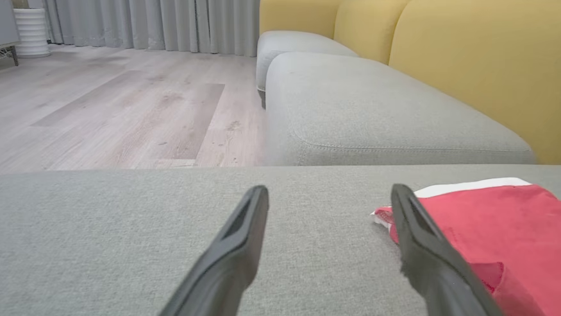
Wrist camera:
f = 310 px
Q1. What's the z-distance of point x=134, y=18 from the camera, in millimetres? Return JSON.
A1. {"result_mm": 3295}

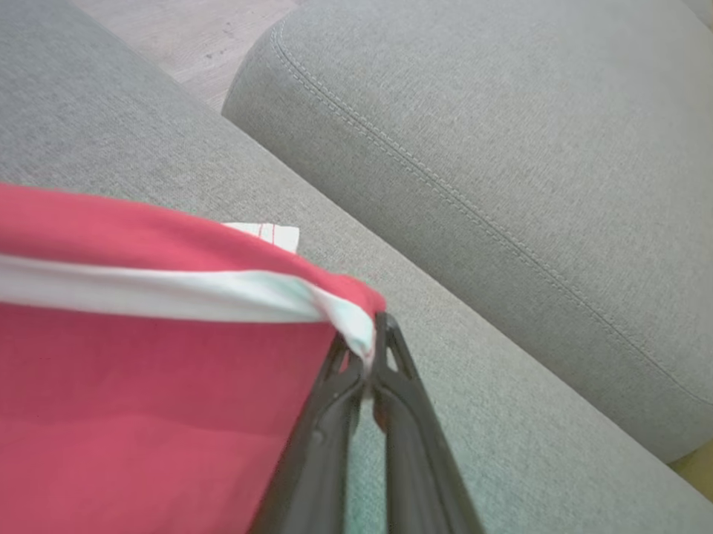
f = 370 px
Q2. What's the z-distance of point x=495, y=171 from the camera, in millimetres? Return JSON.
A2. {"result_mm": 301}

